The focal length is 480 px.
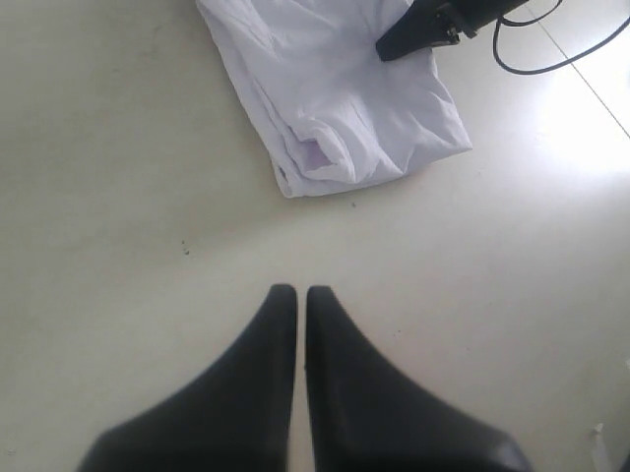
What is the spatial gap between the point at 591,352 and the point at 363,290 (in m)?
0.26

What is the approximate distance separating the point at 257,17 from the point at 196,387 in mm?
455

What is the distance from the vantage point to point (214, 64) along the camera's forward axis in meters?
0.46

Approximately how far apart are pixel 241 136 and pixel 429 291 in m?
0.22

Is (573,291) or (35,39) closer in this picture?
(35,39)

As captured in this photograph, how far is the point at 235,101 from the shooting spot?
451 millimetres

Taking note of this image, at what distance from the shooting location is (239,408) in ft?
0.20

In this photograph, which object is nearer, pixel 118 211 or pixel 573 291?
pixel 118 211

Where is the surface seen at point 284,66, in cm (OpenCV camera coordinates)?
(-2.6, -13.8, 45.2)

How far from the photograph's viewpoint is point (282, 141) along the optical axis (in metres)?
0.44

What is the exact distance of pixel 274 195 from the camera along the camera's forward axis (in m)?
0.42

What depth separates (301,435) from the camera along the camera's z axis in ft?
1.15

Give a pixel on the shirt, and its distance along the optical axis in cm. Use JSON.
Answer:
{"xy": [335, 98], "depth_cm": 46.1}

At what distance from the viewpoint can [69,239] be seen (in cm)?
34.6

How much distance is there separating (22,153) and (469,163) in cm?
42.4

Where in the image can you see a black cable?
(551,68)

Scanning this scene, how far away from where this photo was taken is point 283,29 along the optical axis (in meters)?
0.48

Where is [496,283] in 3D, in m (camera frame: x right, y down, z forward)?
(0.180, 0.068, 0.478)

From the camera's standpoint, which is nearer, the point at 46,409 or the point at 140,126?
the point at 46,409
